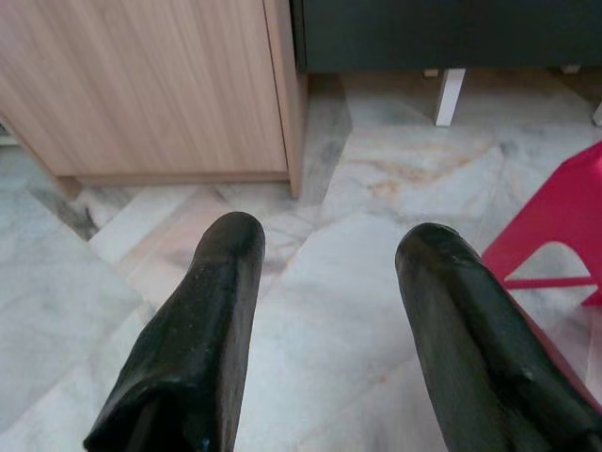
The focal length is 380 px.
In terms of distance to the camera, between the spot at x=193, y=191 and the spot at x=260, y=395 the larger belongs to the spot at x=193, y=191.
